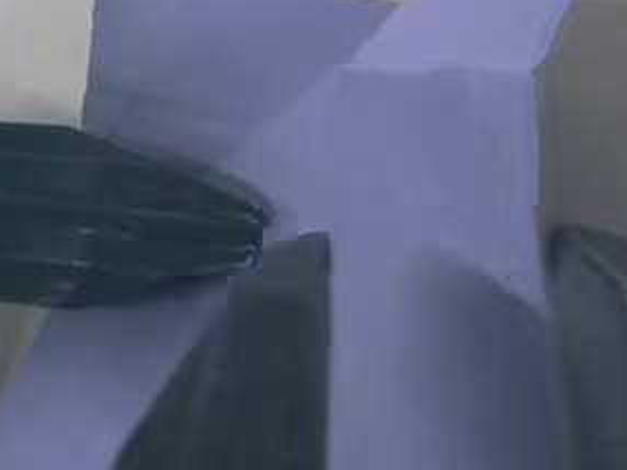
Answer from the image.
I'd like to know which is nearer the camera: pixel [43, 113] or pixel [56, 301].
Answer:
Pixel [56, 301].
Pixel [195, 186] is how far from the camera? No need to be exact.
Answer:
Roughly 16 cm.
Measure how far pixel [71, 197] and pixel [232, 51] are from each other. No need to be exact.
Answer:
Roughly 4 cm.
